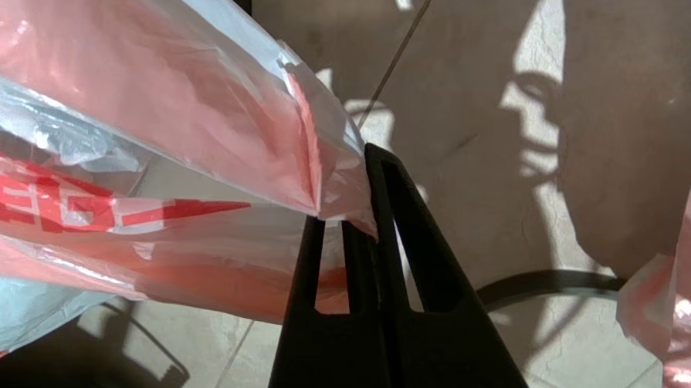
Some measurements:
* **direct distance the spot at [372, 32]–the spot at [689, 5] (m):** 0.199
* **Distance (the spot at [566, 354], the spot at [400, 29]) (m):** 0.297
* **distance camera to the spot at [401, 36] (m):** 0.344
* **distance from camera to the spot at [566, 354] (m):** 0.424
